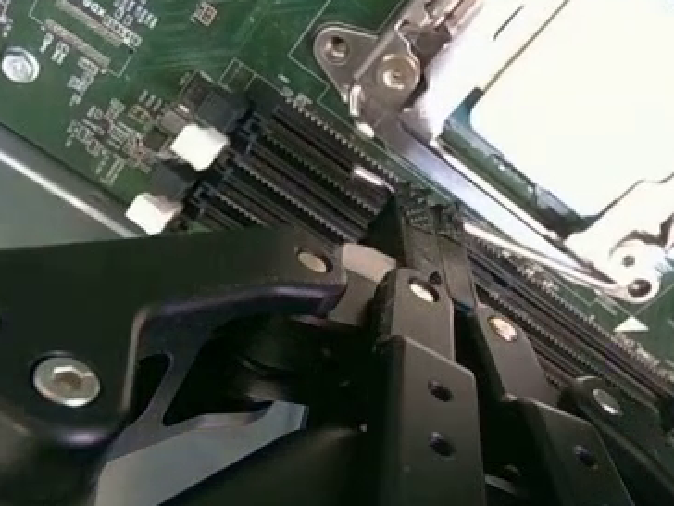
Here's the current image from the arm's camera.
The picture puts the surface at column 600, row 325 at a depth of 187 millimeters.
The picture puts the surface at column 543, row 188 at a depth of 161 millimeters.
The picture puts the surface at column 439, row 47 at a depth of 147 millimeters.
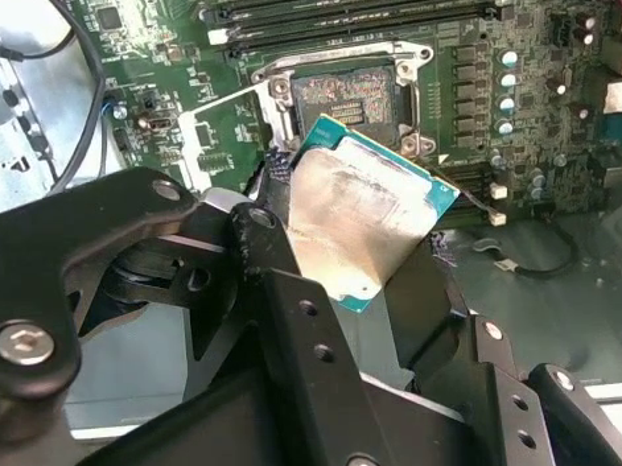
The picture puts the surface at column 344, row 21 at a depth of 285 millimeters.
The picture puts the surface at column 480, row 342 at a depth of 111 millimeters.
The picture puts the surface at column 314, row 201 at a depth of 143 millimeters.
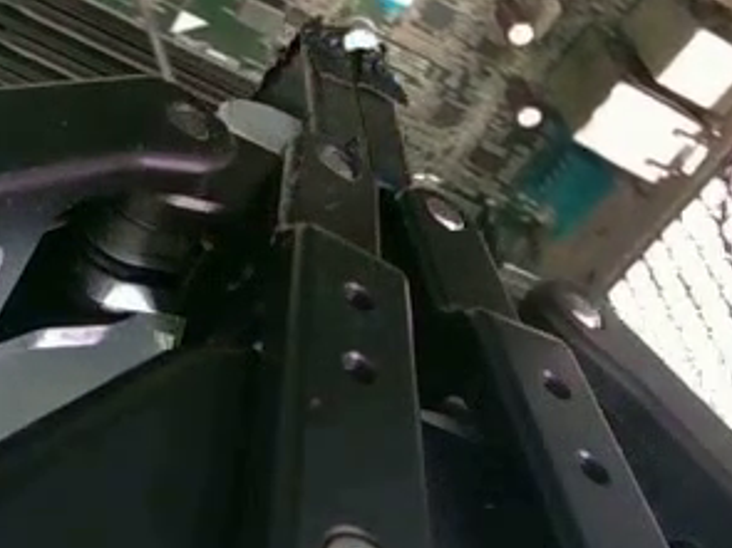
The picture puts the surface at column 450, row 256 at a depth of 117 millimeters.
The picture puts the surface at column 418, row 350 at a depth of 108 millimeters.
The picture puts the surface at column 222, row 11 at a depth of 220 millimeters.
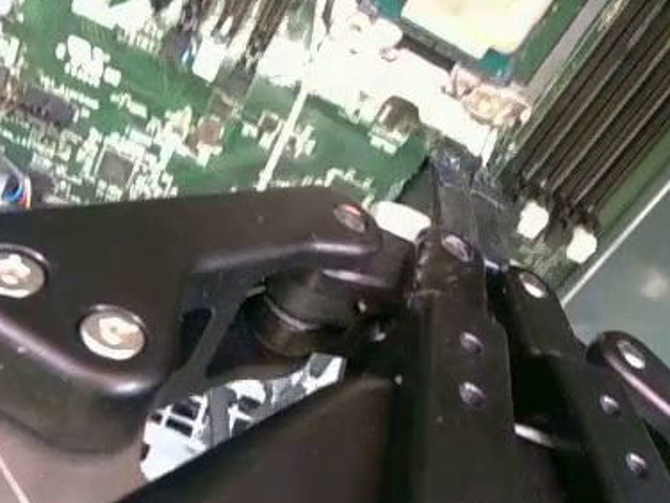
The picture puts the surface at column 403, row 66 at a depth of 215 millimeters.
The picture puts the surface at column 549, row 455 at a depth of 89 millimeters.
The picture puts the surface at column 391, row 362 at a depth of 93 millimeters.
